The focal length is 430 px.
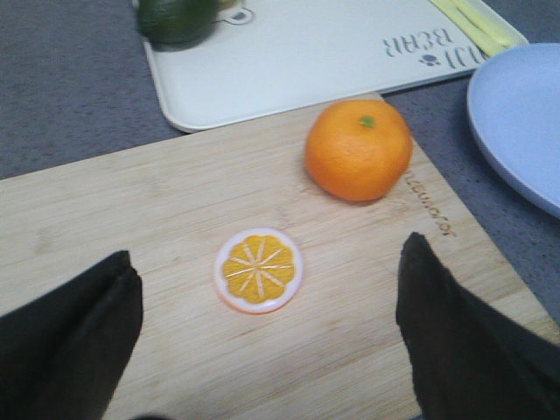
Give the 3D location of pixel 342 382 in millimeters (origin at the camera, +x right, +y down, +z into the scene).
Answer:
(34, 106, 237)

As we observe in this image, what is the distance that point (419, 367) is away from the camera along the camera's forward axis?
0.100 meters

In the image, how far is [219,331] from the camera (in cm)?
25.0

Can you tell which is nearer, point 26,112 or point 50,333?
point 50,333

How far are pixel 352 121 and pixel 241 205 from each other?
97mm

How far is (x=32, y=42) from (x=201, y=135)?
0.752 feet

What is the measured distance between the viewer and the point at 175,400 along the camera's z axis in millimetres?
228

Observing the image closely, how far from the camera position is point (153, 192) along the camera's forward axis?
1.006 feet

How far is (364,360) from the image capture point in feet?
0.803

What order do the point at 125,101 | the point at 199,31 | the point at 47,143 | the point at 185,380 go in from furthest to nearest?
the point at 199,31
the point at 125,101
the point at 47,143
the point at 185,380

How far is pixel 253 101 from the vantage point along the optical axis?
0.389 metres

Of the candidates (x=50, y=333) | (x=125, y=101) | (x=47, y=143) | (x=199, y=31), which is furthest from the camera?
(x=199, y=31)

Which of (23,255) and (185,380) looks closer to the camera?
(185,380)

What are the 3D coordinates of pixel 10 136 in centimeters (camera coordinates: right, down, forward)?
(-22.0, -4.4, 35.2)

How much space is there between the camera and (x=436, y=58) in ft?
1.442

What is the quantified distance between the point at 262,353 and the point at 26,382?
0.190m

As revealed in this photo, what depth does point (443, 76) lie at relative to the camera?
0.408 m

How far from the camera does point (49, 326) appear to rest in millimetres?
73

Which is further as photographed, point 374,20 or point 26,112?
point 374,20

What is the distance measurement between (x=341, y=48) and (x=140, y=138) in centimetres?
22.4

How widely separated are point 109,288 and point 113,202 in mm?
222

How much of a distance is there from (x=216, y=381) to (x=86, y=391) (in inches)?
6.46

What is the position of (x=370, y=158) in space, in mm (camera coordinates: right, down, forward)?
(58, -21, 278)
